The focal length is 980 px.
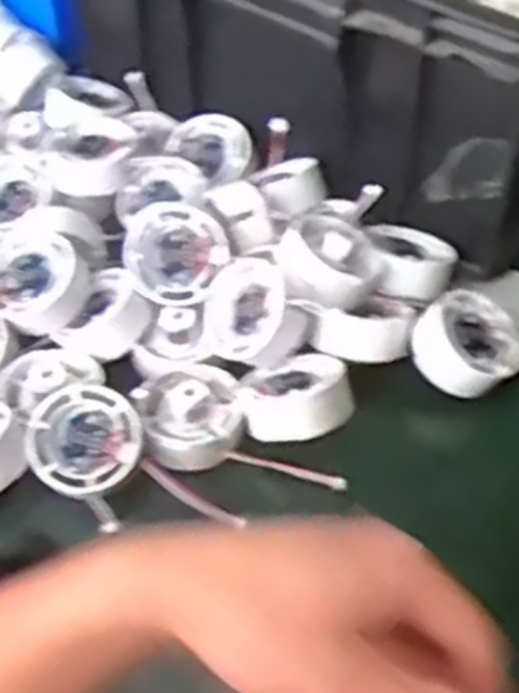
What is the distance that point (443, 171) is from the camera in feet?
1.867

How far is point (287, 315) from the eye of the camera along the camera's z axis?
0.524 metres

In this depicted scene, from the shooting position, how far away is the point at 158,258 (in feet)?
1.803

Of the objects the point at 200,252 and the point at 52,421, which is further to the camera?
the point at 200,252

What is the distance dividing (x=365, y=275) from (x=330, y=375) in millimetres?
70

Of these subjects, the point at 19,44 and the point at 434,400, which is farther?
the point at 19,44

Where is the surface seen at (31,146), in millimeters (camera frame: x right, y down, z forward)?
(-159, -139, 686)

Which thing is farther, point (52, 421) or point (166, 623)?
point (52, 421)

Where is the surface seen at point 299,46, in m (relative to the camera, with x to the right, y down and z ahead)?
(0.026, -0.199, 0.660)

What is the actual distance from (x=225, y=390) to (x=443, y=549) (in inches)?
6.34

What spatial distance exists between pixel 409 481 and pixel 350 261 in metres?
0.130

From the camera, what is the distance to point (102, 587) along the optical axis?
33.7cm

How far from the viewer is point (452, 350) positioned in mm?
525

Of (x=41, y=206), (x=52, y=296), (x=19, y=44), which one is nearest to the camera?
(x=52, y=296)

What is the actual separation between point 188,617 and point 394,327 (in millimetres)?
248

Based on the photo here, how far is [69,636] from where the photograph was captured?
33.3 cm

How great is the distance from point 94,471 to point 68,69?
0.362 m

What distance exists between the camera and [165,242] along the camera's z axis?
1.814 ft

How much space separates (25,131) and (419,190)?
0.918ft

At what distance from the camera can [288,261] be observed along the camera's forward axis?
55.6cm

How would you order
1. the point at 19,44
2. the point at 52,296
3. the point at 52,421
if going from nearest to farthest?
the point at 52,421, the point at 52,296, the point at 19,44

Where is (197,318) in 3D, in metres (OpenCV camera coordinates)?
(-0.035, -0.016, 0.554)

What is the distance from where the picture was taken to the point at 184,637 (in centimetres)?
33.2
